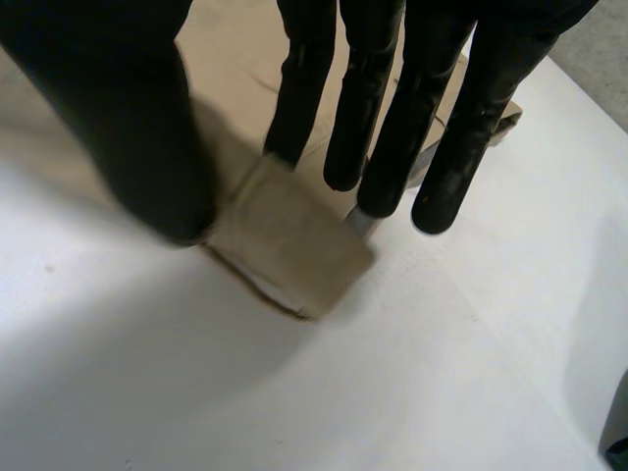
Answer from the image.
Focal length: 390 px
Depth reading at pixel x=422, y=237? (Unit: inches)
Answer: around 9.6 in
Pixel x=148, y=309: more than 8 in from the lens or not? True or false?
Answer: false
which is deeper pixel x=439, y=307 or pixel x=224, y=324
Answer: pixel x=439, y=307
